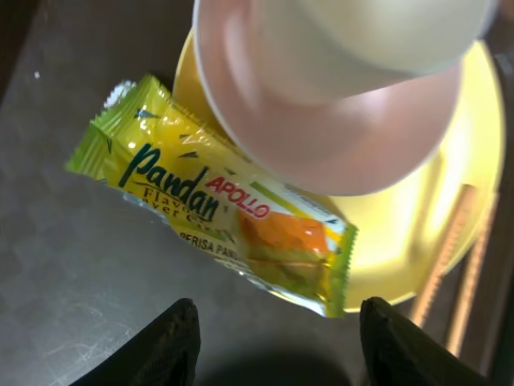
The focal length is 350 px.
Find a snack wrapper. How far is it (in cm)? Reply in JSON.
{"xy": [149, 150], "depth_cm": 13.0}
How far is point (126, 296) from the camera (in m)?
0.16
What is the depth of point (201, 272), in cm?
17.3
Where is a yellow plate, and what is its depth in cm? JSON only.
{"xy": [398, 214], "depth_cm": 20.0}
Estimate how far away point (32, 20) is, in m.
0.15
